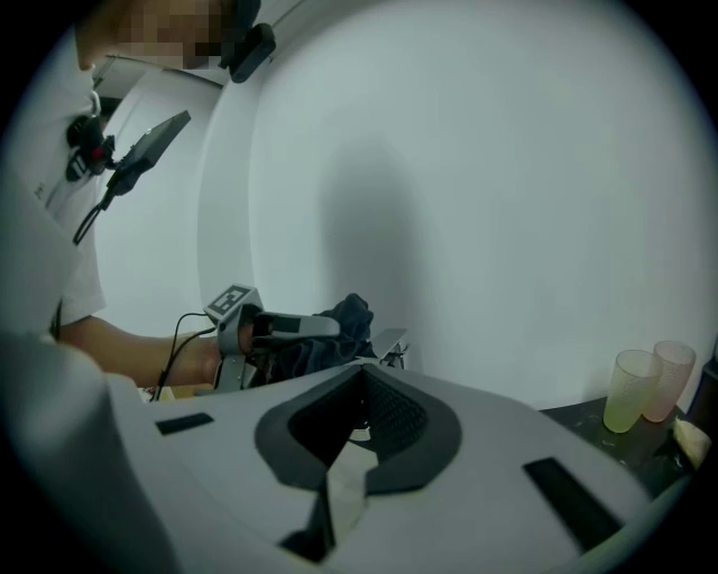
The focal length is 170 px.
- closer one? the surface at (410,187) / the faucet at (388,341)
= faucet at (388,341)
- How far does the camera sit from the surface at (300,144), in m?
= 0.415
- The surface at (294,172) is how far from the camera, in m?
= 0.432
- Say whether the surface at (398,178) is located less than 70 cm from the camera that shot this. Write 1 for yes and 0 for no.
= 1
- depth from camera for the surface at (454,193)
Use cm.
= 24.0
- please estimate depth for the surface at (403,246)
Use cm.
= 29.7
